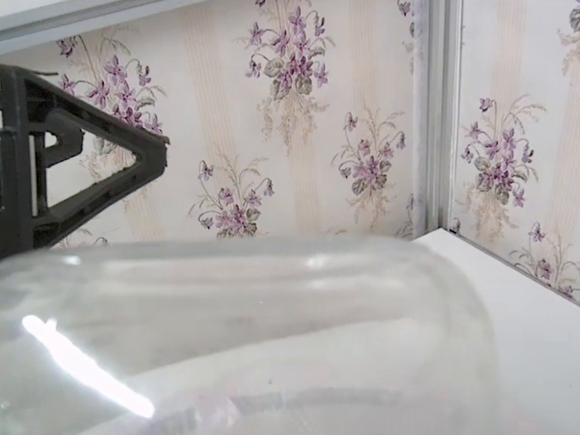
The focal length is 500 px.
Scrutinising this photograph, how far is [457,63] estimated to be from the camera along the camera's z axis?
73.3cm

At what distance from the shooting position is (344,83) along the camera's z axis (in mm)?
695

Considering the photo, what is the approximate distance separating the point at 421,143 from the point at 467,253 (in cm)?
16.6

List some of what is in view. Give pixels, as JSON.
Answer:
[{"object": "tilted clear jar", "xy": [213, 353]}]

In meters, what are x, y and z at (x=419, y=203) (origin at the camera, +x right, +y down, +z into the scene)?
(0.202, -0.017, 0.833)

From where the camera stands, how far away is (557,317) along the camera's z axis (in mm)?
616

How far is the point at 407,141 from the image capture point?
0.781 meters

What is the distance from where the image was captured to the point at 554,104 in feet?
2.075

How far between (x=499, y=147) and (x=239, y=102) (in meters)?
0.353

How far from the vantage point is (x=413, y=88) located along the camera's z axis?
2.460ft

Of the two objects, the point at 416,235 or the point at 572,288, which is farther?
the point at 416,235

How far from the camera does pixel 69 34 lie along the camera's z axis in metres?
0.491

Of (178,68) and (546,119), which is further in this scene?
(546,119)

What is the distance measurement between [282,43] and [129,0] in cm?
19.4

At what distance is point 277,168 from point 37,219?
51.4 centimetres

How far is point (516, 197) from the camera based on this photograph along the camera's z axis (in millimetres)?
712

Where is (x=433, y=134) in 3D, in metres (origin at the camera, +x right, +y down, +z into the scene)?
(0.205, -0.110, 0.776)

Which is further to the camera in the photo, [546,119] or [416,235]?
[416,235]
